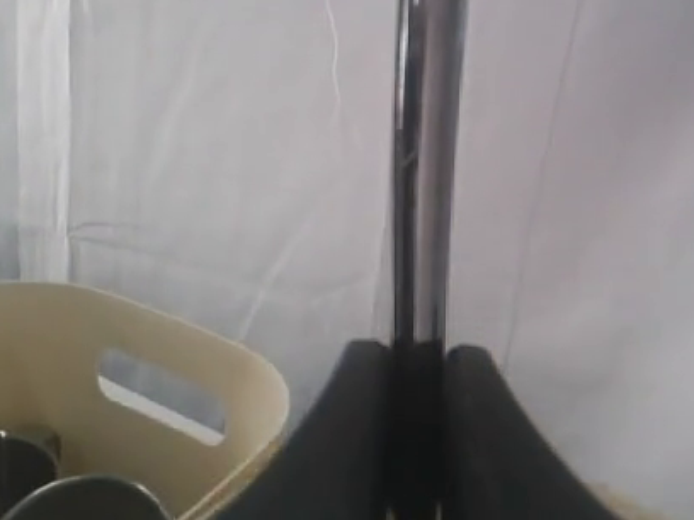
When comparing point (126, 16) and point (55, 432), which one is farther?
point (126, 16)

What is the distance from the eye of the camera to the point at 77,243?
70.6 cm

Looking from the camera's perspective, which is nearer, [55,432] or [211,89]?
[55,432]

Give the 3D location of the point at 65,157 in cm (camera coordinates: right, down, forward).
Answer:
(-22.2, -8.3, 68.3)

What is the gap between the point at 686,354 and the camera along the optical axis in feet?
1.496

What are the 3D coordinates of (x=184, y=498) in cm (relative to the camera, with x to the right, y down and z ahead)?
(-7.3, 10.8, 40.7)

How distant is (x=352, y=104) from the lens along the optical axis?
52.7cm

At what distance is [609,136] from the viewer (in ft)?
1.451

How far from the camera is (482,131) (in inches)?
19.02

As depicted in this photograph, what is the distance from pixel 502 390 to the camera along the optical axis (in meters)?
0.102

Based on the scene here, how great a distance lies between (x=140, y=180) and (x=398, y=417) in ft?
1.895

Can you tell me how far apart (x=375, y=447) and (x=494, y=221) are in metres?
0.419

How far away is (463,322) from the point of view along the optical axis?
0.531 metres

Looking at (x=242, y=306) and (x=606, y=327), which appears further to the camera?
(x=242, y=306)

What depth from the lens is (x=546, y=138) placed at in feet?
1.518

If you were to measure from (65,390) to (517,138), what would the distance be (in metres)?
0.272

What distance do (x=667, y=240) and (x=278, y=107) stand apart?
264mm
